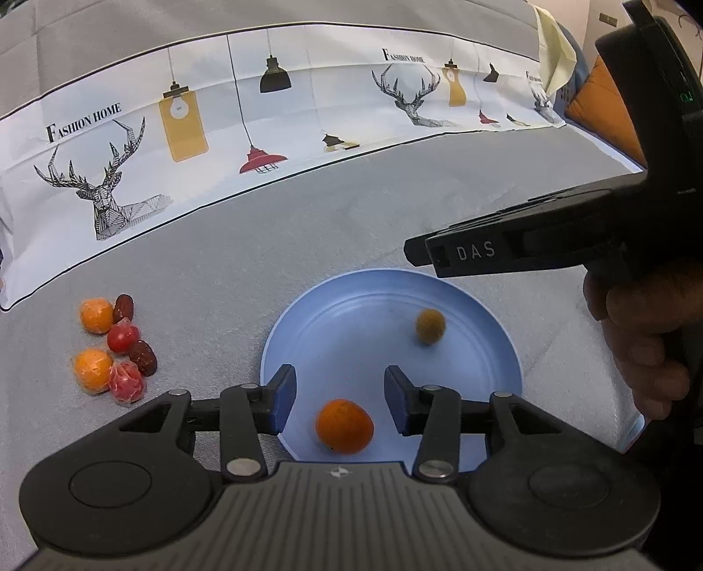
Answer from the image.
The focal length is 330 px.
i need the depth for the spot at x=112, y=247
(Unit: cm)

34.1 cm

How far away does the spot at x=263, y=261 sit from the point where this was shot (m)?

0.331 m

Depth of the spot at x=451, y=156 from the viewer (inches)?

20.5 in

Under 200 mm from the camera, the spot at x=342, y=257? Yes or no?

no

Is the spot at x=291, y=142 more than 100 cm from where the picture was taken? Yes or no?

no

